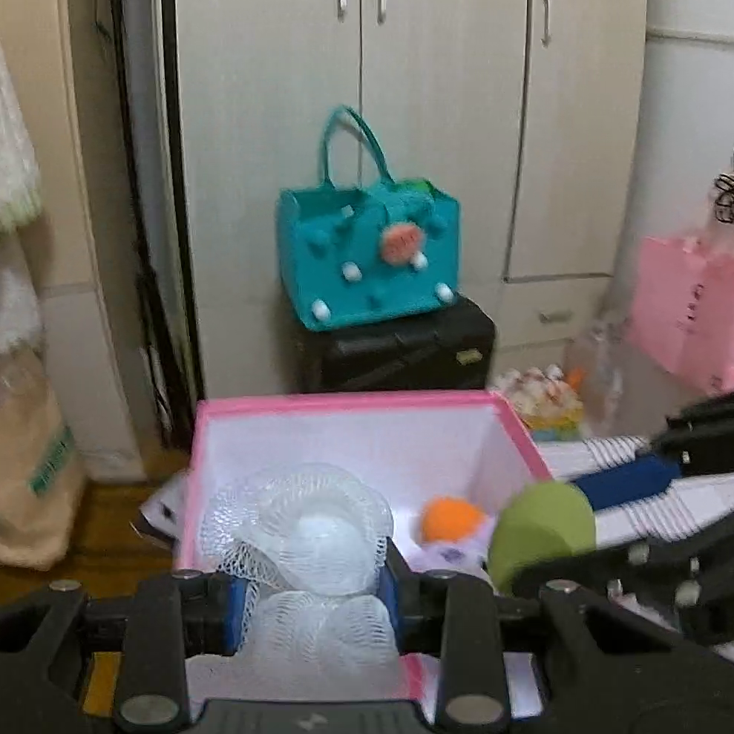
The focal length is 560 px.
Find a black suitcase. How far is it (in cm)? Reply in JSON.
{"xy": [398, 347], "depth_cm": 90.0}
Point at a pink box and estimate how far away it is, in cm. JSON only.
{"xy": [348, 407], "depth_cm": 35.0}
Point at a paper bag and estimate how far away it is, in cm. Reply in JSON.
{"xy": [7, 467], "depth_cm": 85.1}
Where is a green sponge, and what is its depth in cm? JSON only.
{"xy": [541, 533], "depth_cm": 16.8}
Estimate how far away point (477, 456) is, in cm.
37.7
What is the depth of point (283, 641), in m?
0.11
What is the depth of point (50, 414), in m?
0.98
